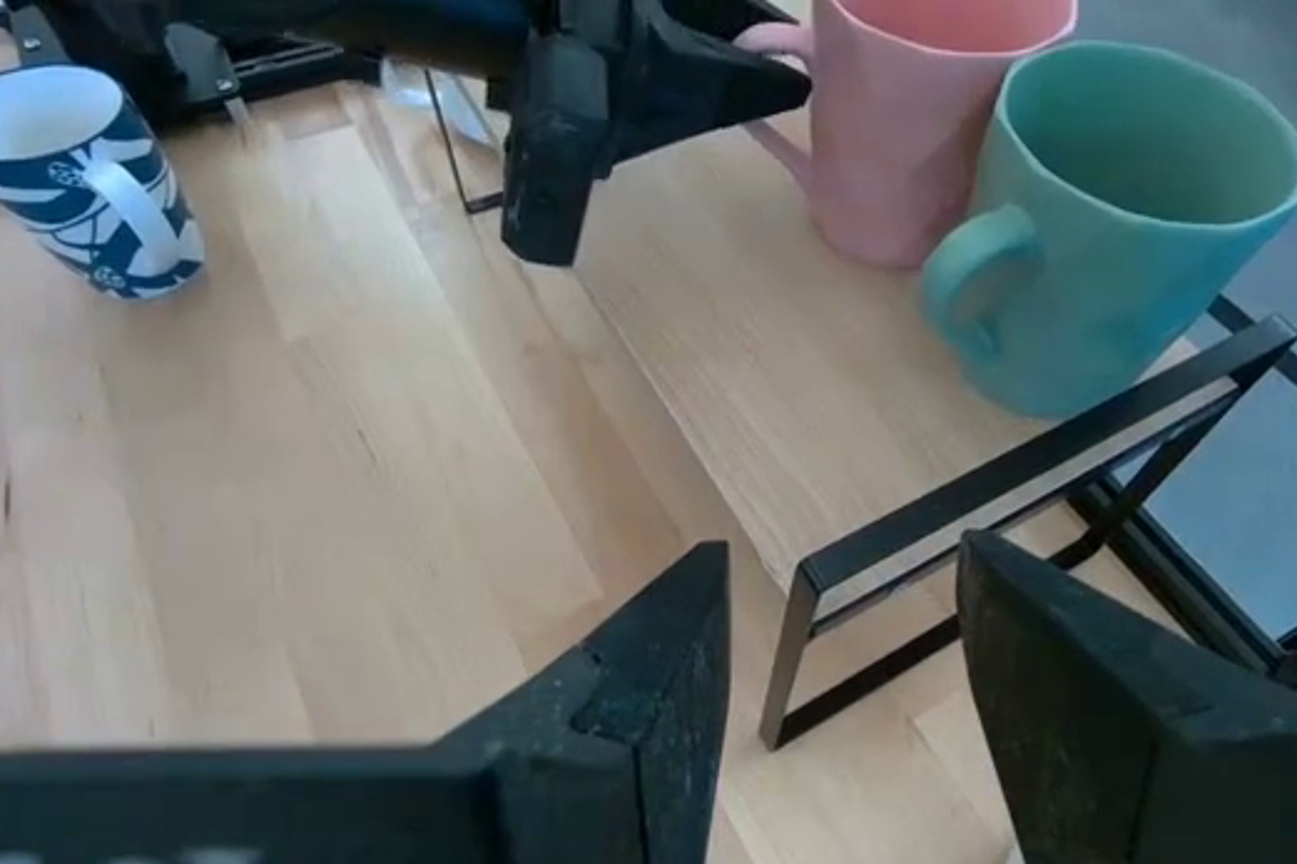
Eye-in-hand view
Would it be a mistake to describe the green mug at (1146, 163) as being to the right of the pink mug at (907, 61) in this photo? no
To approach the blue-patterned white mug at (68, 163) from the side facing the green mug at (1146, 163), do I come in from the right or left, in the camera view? right
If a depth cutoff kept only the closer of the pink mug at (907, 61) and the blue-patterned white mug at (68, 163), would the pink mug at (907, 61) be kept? yes
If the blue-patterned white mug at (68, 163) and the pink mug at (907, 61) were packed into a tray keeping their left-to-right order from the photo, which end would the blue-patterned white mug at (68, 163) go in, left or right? left
